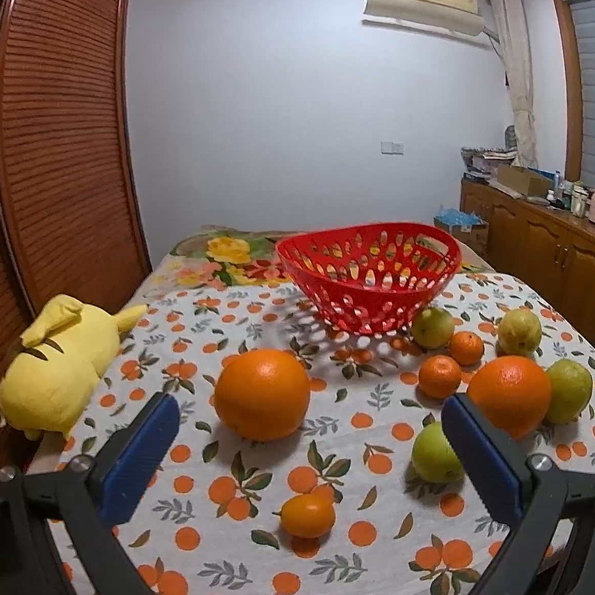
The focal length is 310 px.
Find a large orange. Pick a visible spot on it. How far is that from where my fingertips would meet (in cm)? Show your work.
Where the fingertips would meet: pixel (311, 386), depth: about 13.1 cm
Large orange: pixel (262, 390), depth: about 23.0 cm
Forward = object depth - fingertip depth = 23.0 - 13.1 = 9.9 cm
Right of the fingertips: about -3.7 cm
Down from the fingertips: about 3.0 cm
Distance = sqrt(forward^2 + right^2 + down^2) = sqrt(9.9^2 + (-3.7)^2 + 3.0^2) = 11.0 cm
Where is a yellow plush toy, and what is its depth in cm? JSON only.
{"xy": [84, 340], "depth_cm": 56.4}
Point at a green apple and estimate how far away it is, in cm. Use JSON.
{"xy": [435, 462], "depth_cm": 19.3}
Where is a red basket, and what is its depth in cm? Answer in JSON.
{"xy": [367, 278], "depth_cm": 52.2}
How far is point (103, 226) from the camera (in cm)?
93.7
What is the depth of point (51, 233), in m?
0.645
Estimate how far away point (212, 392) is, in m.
0.316
